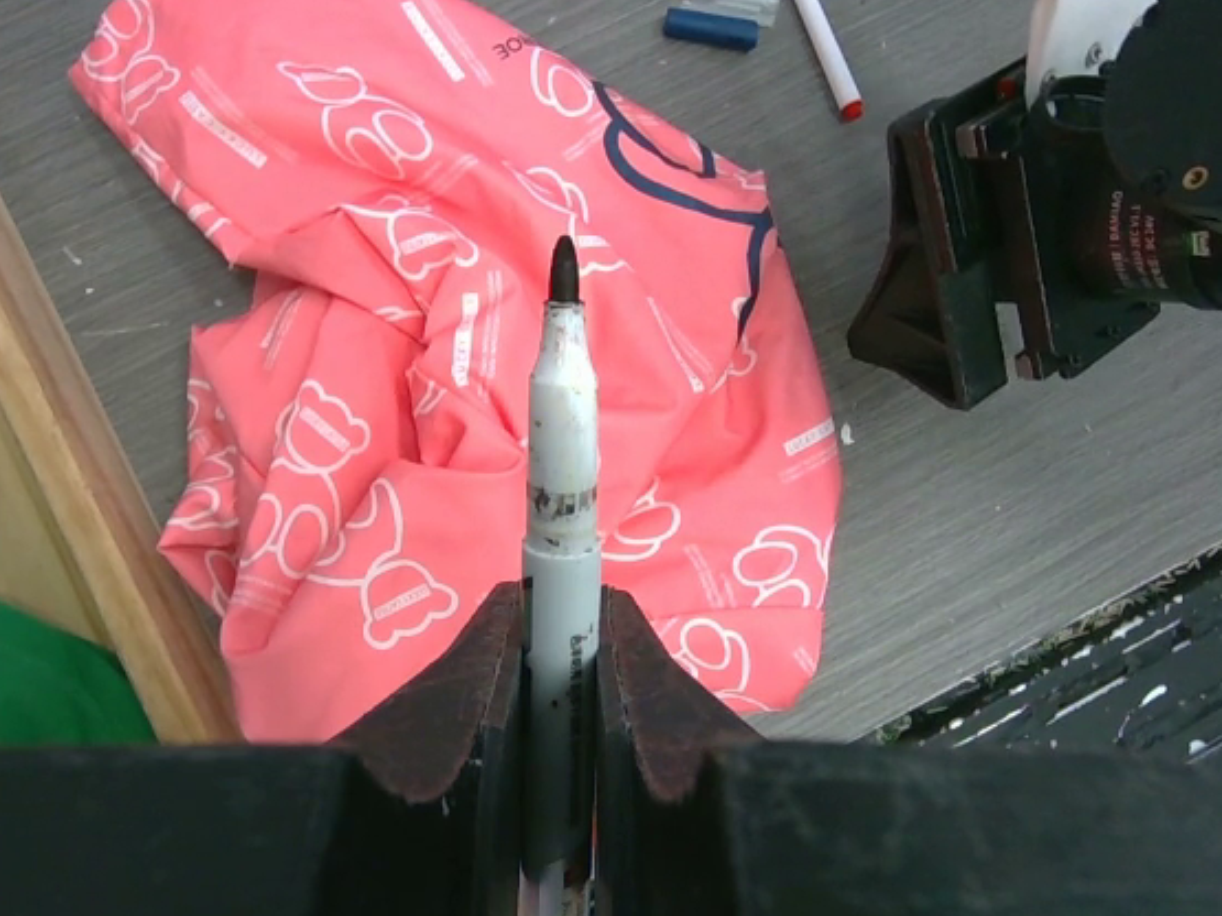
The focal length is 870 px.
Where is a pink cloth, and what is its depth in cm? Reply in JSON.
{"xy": [412, 280], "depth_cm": 29.8}
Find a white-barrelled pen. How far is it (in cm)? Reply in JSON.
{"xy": [564, 456], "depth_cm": 9.9}
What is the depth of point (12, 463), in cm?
35.2
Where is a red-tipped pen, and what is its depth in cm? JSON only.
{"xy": [824, 42], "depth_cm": 38.4}
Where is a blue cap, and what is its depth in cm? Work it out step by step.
Location: (710, 27)
Endpoints: (663, 20), (758, 38)
Apparent size = sqrt((758 - 663)^2 + (38 - 20)^2) = 97 px
Real size: about 4.3 cm
Depth = focal length * real size / apparent size = 870 * 4.3 / 97 = 38.6 cm
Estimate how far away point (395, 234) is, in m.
0.291
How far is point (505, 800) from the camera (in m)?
0.099
